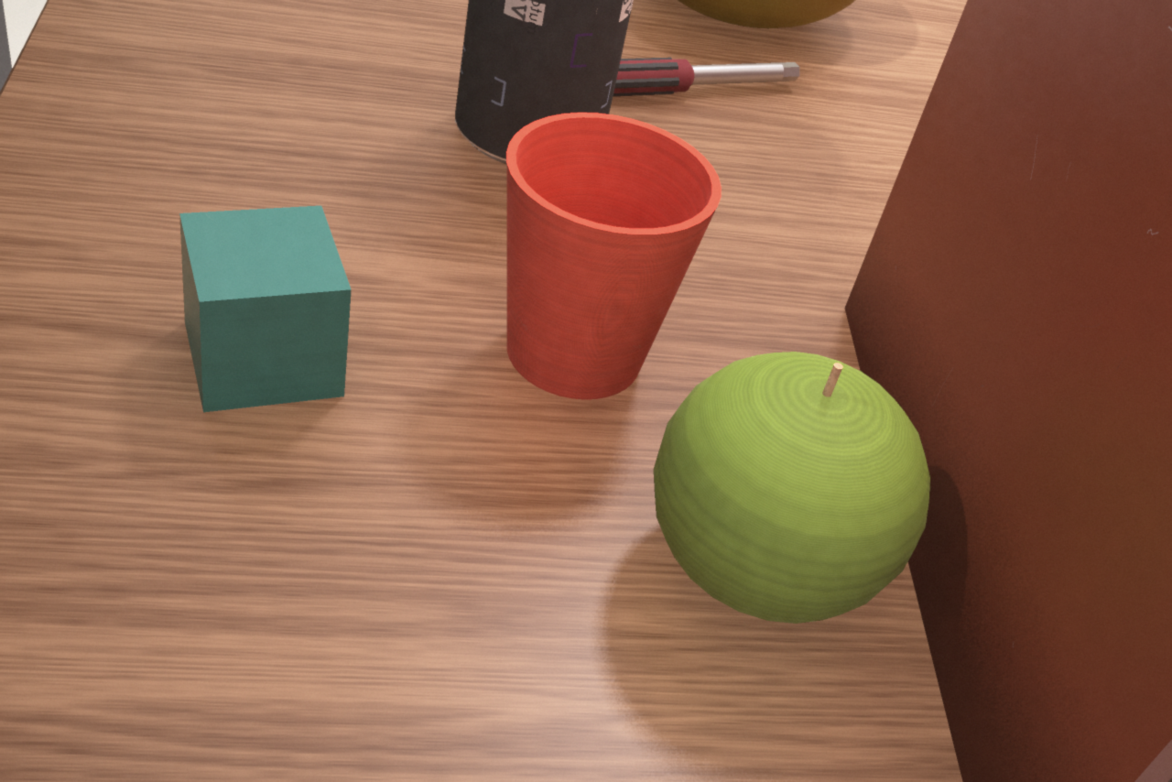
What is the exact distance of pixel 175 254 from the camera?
44.9 centimetres

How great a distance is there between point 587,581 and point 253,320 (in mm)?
127

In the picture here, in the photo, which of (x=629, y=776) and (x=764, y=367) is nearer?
(x=629, y=776)

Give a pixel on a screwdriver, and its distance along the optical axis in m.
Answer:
(687, 75), 0.595 m

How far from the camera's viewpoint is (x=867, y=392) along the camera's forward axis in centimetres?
34.6

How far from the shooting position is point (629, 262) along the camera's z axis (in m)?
0.381

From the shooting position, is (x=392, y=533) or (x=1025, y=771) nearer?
(x=1025, y=771)

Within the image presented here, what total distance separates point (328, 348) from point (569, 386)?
0.270ft

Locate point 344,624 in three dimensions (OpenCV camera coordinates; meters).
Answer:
(-0.066, 0.064, 0.344)

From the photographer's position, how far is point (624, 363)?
42.1 cm

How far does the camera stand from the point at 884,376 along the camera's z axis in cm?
44.3

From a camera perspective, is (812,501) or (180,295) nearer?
(812,501)

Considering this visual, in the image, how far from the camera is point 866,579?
335 mm

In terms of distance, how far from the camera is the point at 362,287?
454 mm

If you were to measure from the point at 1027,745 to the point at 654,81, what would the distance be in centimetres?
37.2

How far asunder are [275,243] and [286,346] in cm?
3.3

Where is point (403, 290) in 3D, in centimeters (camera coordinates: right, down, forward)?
(-6.7, -3.7, 45.7)

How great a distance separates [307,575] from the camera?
1.163 feet
